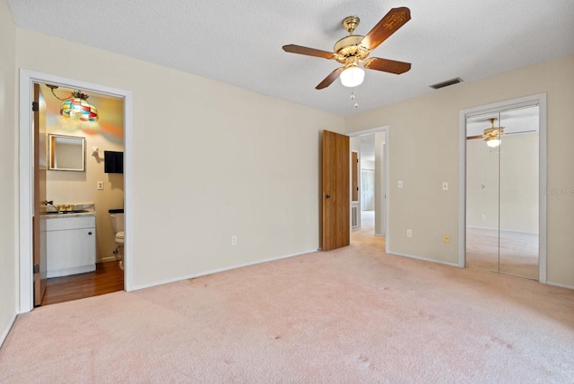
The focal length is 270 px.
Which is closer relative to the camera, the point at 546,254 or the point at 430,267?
the point at 546,254

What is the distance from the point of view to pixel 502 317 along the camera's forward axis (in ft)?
6.88

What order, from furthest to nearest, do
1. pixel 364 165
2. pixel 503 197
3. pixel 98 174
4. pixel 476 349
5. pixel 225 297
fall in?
pixel 364 165
pixel 98 174
pixel 503 197
pixel 225 297
pixel 476 349

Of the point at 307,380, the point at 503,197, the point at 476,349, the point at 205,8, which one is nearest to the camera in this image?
the point at 307,380

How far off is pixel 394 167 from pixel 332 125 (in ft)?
4.30

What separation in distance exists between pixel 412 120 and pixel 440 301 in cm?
264

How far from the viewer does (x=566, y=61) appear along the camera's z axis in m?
2.73

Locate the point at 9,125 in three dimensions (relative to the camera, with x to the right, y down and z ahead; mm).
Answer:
(-2109, -505, 2027)

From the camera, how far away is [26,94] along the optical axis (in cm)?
224

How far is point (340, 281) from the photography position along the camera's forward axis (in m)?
2.96

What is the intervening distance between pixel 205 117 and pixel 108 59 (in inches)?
41.6

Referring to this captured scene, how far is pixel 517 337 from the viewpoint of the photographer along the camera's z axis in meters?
1.81

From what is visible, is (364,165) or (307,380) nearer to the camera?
(307,380)

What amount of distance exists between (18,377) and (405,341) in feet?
7.47

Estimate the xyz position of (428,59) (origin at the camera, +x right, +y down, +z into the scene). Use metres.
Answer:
(1.47, -1.38, 2.76)

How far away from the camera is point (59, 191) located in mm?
3686

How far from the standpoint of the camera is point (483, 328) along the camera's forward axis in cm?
193

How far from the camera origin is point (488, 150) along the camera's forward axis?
11.2 feet

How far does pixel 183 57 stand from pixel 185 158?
106 centimetres

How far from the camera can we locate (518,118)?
10.3 ft

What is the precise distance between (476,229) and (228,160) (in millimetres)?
3356

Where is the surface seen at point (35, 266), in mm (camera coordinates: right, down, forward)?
(-2200, 653, 2336)

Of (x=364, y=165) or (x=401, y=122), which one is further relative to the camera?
(x=364, y=165)
